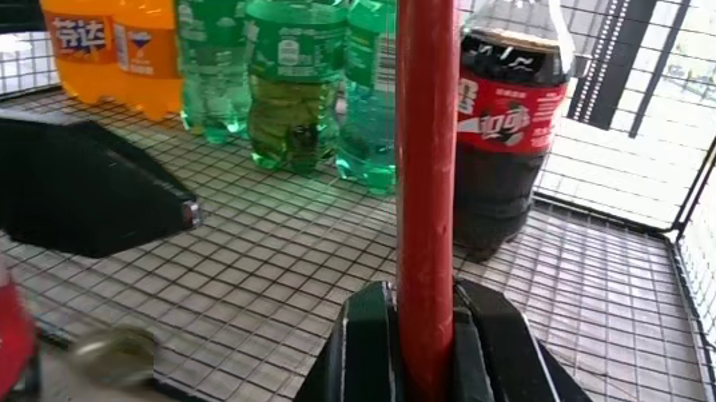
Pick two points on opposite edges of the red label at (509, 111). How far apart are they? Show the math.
Actual size ~ 3.0 cm
Edges: (503, 152), (513, 84)
Apparent size = sqrt((513 - 503)**2 + (152 - 84)**2) = 69 px
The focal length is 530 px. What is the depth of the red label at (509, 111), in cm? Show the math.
Distance = focal length * actual size / apparent size = 530 * 3.0 / 69 = 23.0 cm
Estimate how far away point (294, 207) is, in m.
0.310
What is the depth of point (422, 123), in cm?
6.4
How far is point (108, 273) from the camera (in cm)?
23.9
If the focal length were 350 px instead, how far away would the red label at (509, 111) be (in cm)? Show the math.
Distance = focal length * actual size / apparent size = 350 * 3.0 / 69 = 15.2 cm
